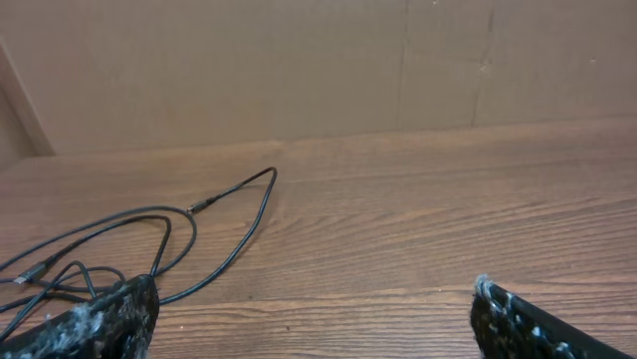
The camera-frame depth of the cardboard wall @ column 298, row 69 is 0.561 meters.
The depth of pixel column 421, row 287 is 0.300 meters.
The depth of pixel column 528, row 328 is 0.071 meters.
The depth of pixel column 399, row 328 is 0.266 meters.
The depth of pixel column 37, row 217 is 0.440 meters.
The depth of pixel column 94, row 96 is 0.571 meters.
